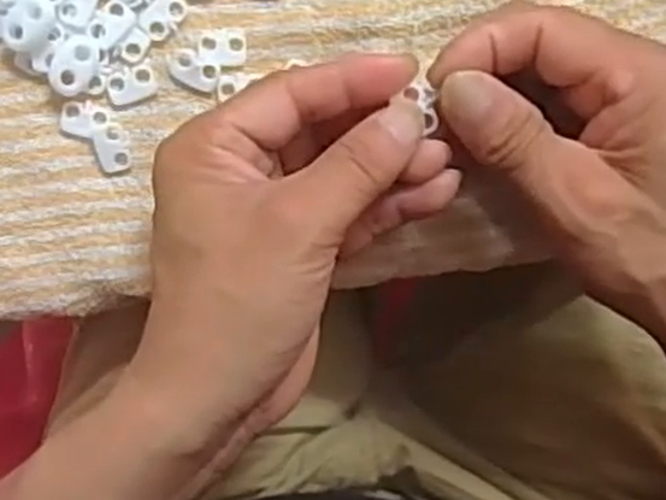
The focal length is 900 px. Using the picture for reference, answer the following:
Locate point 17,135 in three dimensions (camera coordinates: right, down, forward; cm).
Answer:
(-12.0, -4.3, 33.4)

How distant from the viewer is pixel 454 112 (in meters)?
0.303

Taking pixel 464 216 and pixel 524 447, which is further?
pixel 524 447

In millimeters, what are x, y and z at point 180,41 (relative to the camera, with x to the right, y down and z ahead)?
(-58, -78, 338)

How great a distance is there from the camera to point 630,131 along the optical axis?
291 millimetres

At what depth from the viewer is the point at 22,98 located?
1.095 ft

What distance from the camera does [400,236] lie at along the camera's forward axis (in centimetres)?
35.8

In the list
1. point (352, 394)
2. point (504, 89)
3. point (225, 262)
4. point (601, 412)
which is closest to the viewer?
point (225, 262)

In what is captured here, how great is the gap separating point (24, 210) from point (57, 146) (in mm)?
27

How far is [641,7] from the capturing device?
36.6 cm

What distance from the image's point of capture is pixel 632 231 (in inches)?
11.46

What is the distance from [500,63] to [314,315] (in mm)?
104

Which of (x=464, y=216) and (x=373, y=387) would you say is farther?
(x=373, y=387)

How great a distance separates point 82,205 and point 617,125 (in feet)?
0.630

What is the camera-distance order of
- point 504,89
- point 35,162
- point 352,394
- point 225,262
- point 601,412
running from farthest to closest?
point 352,394 > point 601,412 > point 35,162 > point 504,89 > point 225,262

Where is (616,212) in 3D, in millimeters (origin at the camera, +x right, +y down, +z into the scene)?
(88, -11, 289)

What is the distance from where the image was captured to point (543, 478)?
43.2cm

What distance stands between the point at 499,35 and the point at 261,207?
3.83 inches

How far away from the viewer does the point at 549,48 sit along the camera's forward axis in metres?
0.295

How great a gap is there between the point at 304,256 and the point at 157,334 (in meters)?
0.054

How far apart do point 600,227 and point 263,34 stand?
0.144 metres

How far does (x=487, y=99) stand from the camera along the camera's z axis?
11.80 inches
